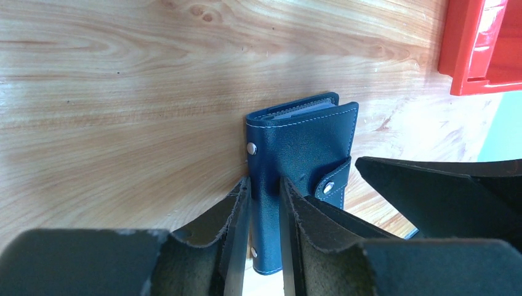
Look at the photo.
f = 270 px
1. Is the card holder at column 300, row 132 less than 6 cm from the gripper's fingertips?
Yep
2. Need to know: does aligning with the red bin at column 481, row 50 require a leftward move of the jaws?
Nope
3. What's the approach distance from the fingertips to the red bin? I need it in centimetres.
13
